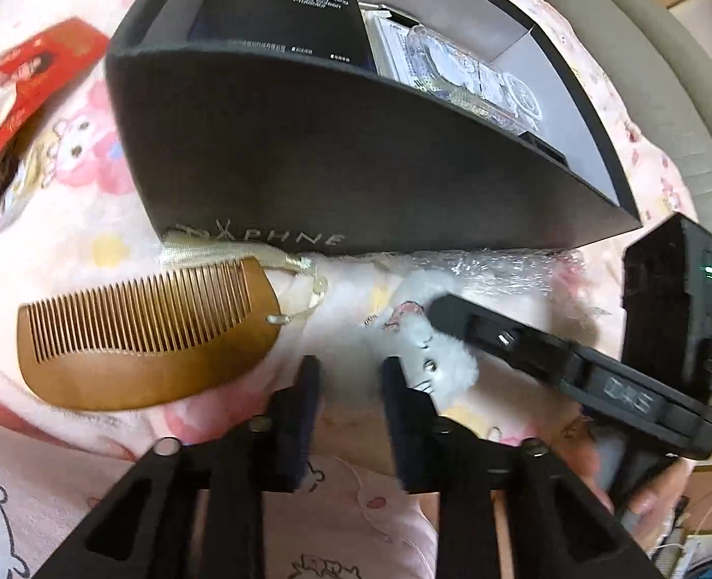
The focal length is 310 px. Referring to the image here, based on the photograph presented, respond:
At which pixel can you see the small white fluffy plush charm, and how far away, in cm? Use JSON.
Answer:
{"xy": [442, 361], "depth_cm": 15.0}

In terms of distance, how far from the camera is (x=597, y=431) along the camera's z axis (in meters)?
0.112

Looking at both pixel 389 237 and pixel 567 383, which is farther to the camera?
pixel 389 237

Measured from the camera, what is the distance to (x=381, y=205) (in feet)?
0.395

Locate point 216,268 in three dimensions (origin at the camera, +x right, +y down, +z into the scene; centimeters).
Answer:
(-6.3, -1.0, 13.1)

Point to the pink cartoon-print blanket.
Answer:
(60, 240)

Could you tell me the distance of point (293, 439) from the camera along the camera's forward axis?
0.253 ft

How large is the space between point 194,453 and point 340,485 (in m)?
0.086

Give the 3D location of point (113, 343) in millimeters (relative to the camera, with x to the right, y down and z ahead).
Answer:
(-106, 24, 104)

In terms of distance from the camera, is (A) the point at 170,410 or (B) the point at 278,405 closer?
(B) the point at 278,405

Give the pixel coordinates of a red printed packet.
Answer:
(9,103)

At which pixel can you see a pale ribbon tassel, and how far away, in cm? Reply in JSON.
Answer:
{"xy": [227, 253], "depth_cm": 13.6}

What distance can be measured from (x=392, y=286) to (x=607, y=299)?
0.286 meters

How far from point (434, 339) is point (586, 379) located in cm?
7.8

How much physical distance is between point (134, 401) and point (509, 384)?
8.27 inches

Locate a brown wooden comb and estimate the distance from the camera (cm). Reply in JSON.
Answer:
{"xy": [146, 331], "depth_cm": 11.3}

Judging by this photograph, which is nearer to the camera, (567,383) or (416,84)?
(567,383)

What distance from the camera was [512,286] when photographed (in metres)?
0.204

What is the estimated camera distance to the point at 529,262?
0.219 m

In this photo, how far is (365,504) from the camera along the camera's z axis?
0.413 ft

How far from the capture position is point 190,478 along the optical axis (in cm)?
6.3

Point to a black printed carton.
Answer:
(293, 15)

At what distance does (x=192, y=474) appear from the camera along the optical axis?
0.208 feet
